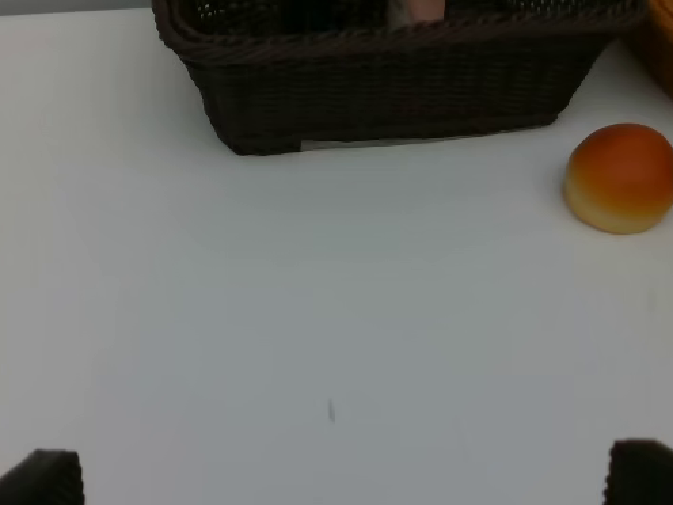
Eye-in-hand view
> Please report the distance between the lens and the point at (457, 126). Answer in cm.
55.7 cm.
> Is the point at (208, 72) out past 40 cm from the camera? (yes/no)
Yes.
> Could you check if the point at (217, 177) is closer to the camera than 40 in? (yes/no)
Yes.
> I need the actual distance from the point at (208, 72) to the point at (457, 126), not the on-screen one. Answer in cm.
17.6 cm.
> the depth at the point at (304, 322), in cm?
46.1 cm.
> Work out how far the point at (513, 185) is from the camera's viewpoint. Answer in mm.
541 mm.
